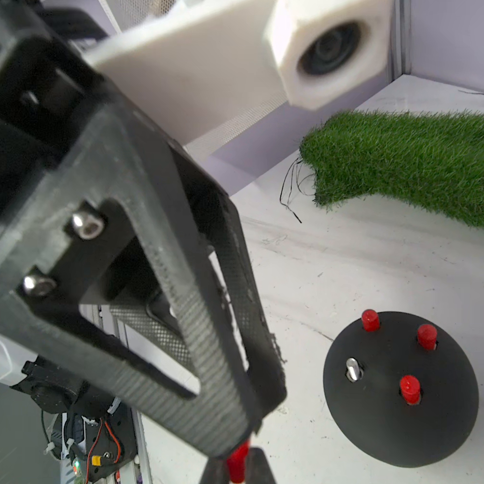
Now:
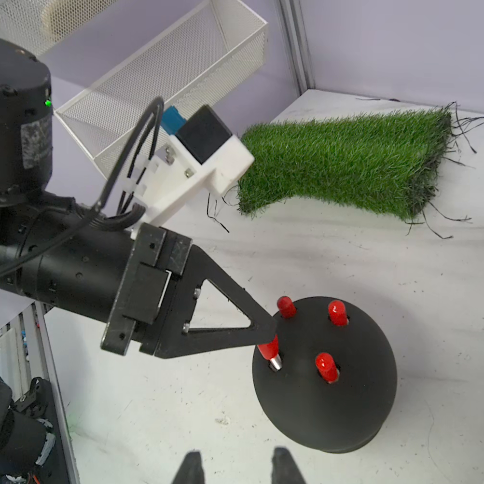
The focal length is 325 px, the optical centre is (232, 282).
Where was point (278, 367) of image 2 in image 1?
[355, 378]
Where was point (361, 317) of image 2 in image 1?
[449, 342]
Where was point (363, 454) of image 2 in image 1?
[424, 473]
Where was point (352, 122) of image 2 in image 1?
[454, 119]
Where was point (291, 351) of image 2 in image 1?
[371, 364]
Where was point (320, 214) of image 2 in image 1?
[403, 217]
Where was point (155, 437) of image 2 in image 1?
hidden
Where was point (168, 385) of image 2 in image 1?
hidden
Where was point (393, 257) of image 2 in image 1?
[482, 276]
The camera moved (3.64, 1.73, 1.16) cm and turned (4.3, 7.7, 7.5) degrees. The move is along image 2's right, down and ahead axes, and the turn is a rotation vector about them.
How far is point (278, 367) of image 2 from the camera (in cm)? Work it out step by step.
Same point in image 1: (355, 378)
Lens distortion: small, but non-square pixels can throw off triangulation
Estimated depth ≈ 24.3 cm
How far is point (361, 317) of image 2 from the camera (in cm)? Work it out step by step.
Same point in image 1: (449, 342)
Lens distortion: small
With the camera's turn undone = (449, 342) rotated by (-4.3, -7.7, -7.5) degrees = (400, 337)
Parallax in x = 400 − 361 = 39 px
Pixels from centre = 400 − 232 = 168 px
Depth = (focal length × move right − pixels from centre × move ahead) / parallax = (325 × 3.64 − 168 × 1.16) / 39 = (1183 − 194.88) / 39 = 988.12 / 39 = 25.3 cm
